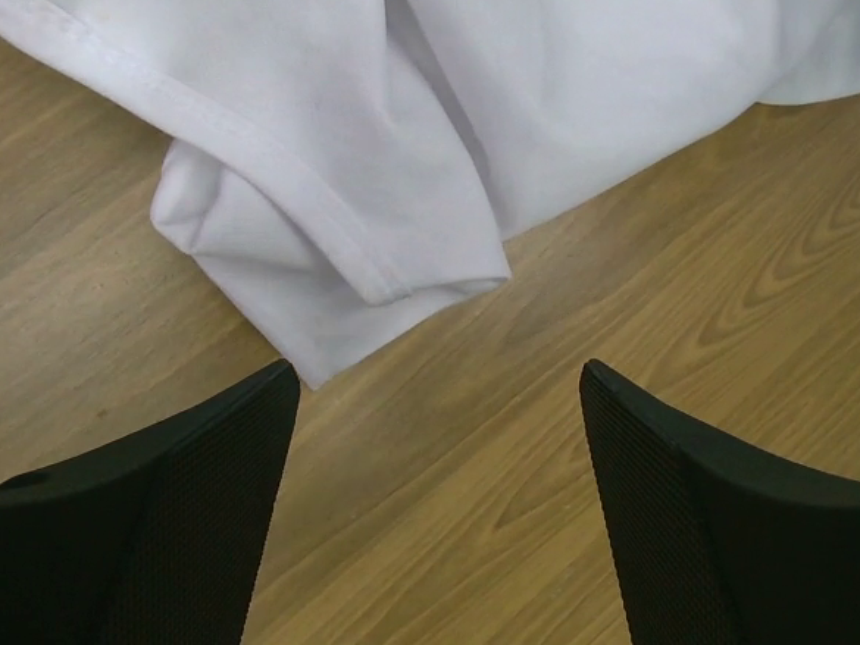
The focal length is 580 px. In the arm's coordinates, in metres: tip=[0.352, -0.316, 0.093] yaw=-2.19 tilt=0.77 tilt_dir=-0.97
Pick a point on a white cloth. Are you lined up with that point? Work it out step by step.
White cloth: pixel (382, 107)
Where the gripper would land if lowered straight down: (386, 325)
Error right in the image ≈ -0.005 m
Error up in the image ≈ 0.071 m
Image right, in the arm's axes = (cos(yaw), sin(yaw)) = (cos(-2.19), sin(-2.19)) = (-0.580, -0.814)
Image up, in the arm's axes = (-sin(yaw), cos(yaw)) = (0.814, -0.580)
Move = error right × image right + error up × image up = -0.005 × (-0.580, -0.814) + 0.071 × (0.814, -0.580) = (0.061, -0.037) m
Target = tip + move = (0.352, -0.316) + (0.061, -0.037) = (0.413, -0.353) m
Distance to move = √(0.061² + (-0.037)²) = 0.071 m
Lined up (within 0.02 m)? 0.071 ≥ 0.02, so no
